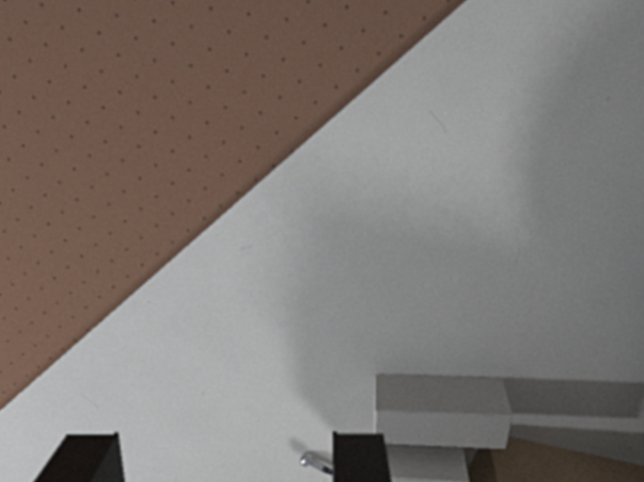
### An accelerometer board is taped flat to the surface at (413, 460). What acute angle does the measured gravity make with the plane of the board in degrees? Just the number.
0

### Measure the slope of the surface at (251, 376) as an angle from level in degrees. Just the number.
0

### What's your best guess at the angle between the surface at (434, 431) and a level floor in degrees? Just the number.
0

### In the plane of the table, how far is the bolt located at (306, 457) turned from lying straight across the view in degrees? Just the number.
34

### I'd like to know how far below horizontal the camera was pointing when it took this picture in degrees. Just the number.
64

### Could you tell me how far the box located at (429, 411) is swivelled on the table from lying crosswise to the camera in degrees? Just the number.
1

